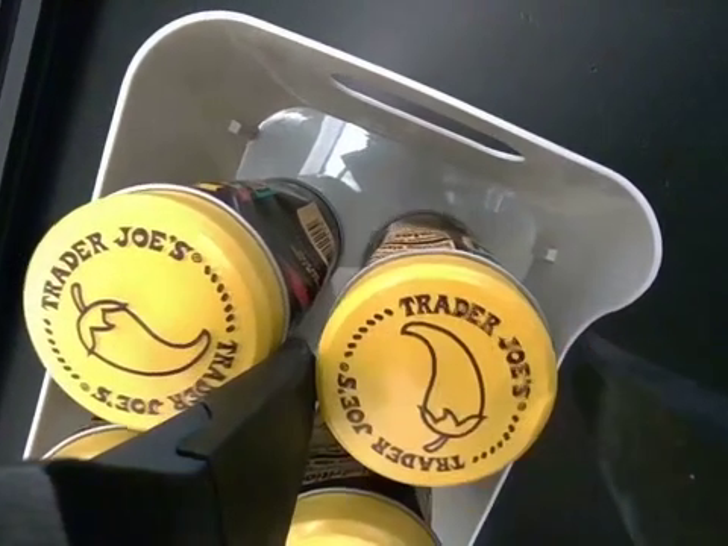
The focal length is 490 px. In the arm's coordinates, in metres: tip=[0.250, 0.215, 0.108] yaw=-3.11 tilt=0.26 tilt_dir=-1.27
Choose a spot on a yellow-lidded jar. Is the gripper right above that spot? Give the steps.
Yellow-lidded jar: pixel (434, 363)
Where the gripper would land: (443, 365)
Offset right in the picture ≈ -0.002 m
Offset up in the picture ≈ 0.005 m
Picture right, in the arm's axes = (cos(yaw), sin(yaw)) = (cos(-3.11), sin(-3.11)) = (-1.000, -0.032)
Picture up, in the arm's axes = (-sin(yaw), cos(yaw)) = (0.032, -1.000)
Move = offset right × picture right + offset up × picture up = -0.002 × (-1.000, -0.032) + 0.005 × (0.032, -1.000) = (0.002, -0.005) m
Target = tip + move = (0.250, 0.215) + (0.002, -0.005) = (0.252, 0.210) m
Length of the move = √(0.002² + (-0.005)²) = 0.005 m
Lined up (within 0.02 m)? 0.005 < 0.02, so yes
